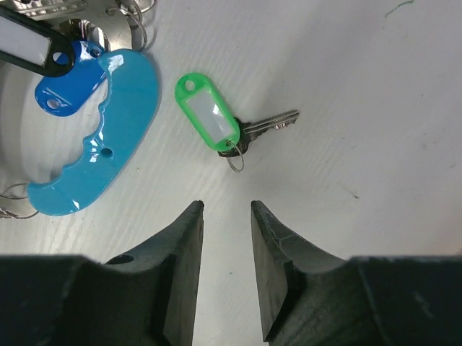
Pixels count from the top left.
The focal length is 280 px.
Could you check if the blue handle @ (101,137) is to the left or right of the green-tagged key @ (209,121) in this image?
left
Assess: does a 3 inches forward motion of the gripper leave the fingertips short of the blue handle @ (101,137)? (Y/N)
N
